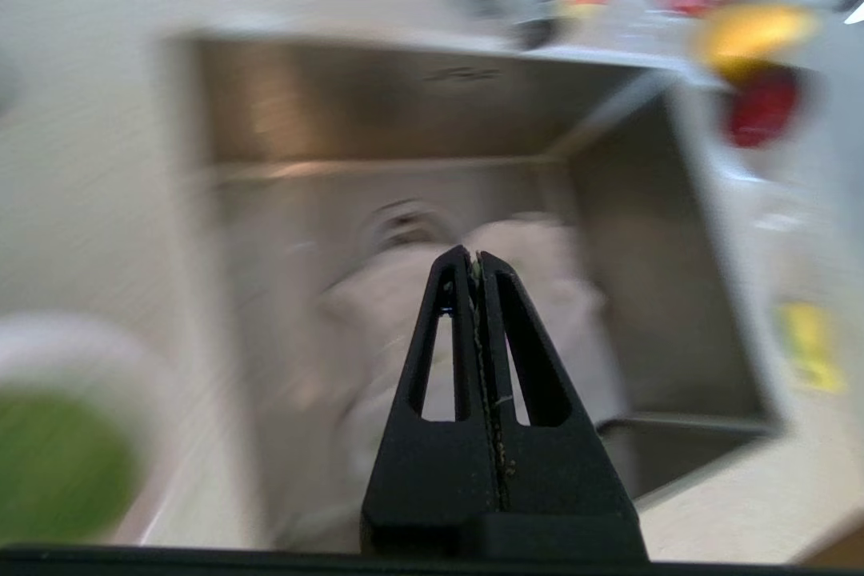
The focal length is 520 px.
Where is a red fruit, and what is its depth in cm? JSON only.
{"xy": [765, 102], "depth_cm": 51.5}
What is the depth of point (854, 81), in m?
0.52
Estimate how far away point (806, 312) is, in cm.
54.9
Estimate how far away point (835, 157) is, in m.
0.55
